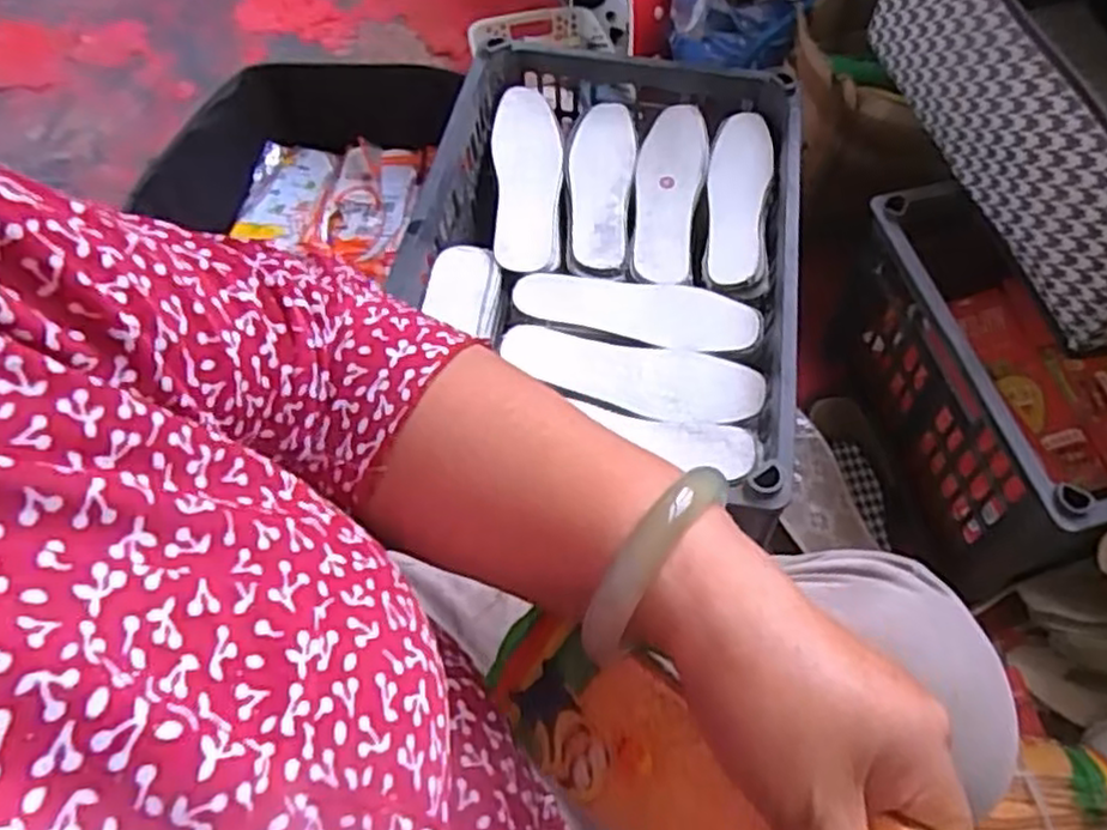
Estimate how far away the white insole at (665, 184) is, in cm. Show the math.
Edge pixels: (681, 104), (659, 285)
Actual size ≈ 18.4 cm
Size in pixels = sqrt((681 - 659)^2 + (285 - 104)^2) = 182 px
Focal length ≈ 820 px
Distance from the camera = focal length * actual size / size in pixels = 820 * 18.4 / 182 = 82.9 cm
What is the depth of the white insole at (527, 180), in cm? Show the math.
Edge pixels: (527, 86), (527, 275)
Actual size ≈ 19.2 cm
Size in pixels = 275 - 86 = 189 px
Distance from the camera = focal length * actual size / size in pixels = 820 * 19.2 / 189 = 83.3 cm
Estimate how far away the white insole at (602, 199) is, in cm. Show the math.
Edge pixels: (609, 102), (590, 273)
Actual size ≈ 17.5 cm
Size in pixels = sqrt((609 - 590)^2 + (273 - 102)^2) = 172 px
Distance from the camera = focal length * actual size / size in pixels = 820 * 17.5 / 172 = 83.4 cm
